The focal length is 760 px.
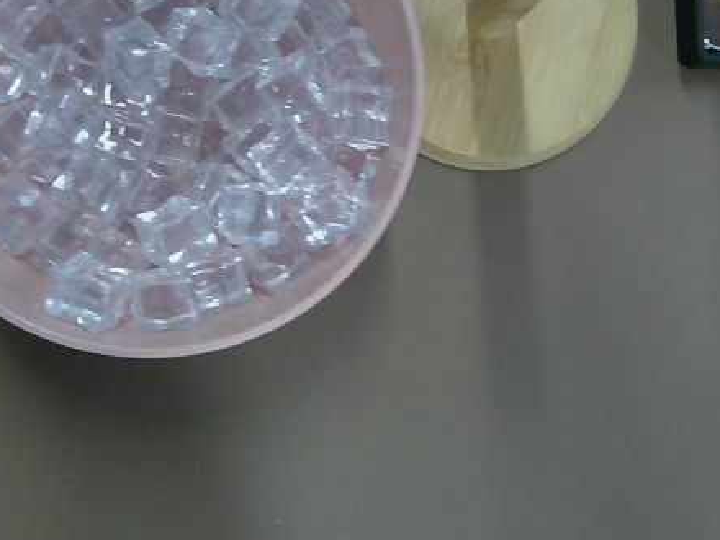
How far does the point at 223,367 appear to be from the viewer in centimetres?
36.9

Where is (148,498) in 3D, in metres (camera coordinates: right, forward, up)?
(-0.102, 0.366, -0.109)

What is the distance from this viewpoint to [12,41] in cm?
30.1

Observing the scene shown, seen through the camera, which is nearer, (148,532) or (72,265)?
(72,265)

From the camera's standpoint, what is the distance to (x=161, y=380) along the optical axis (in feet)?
1.199

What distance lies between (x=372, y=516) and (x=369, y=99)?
203mm

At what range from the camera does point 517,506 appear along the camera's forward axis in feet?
1.267

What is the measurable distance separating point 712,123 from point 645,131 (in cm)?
3.6

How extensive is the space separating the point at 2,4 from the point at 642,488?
1.219 feet

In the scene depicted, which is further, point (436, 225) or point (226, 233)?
point (436, 225)

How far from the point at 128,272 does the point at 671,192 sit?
27.1 cm

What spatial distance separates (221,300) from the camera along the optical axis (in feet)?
0.989

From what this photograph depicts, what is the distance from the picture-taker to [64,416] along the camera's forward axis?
360 millimetres

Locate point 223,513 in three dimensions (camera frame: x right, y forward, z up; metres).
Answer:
(-0.066, 0.370, -0.117)

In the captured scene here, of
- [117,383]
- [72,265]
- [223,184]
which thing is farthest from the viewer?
[117,383]

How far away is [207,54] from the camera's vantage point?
1.023 feet

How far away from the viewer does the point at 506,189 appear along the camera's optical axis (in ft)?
1.256

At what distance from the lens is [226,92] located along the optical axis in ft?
1.039

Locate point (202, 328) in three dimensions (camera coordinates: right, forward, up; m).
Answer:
(-0.060, 0.288, -0.022)

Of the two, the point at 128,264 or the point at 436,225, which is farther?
the point at 436,225

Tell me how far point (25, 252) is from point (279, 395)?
0.455ft

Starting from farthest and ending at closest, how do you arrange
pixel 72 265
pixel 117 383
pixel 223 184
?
pixel 117 383
pixel 223 184
pixel 72 265

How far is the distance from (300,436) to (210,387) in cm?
5.0
